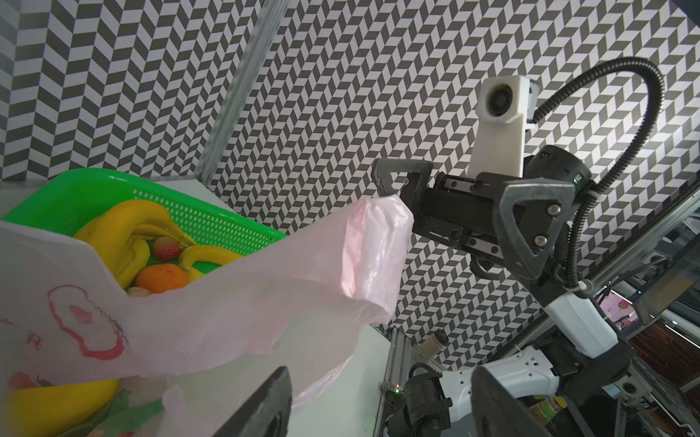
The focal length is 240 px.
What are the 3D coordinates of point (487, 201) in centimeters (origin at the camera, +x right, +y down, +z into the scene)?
(9.4, -3.1, 20.9)

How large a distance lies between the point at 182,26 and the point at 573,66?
2.609 ft

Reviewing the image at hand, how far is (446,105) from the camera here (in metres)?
0.589

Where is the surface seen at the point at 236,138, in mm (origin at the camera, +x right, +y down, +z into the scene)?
(-404, -269, 700)

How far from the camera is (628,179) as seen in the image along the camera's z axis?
56.8 centimetres

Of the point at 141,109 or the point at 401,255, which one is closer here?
the point at 401,255

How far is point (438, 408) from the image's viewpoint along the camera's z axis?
40.4cm

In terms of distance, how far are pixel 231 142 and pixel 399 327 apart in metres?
0.718

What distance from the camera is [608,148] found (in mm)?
559

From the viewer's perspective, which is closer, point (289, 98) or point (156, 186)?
point (156, 186)

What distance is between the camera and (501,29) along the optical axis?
1.754ft

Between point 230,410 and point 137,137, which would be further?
point 137,137

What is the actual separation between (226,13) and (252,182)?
1.185 feet

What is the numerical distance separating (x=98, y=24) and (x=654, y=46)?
3.289 ft

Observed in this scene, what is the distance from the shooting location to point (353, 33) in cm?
58.2

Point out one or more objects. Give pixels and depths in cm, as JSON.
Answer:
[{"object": "strawberry", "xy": [167, 248], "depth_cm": 43.0}]

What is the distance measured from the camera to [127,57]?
0.431m

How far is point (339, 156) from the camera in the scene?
2.179 ft
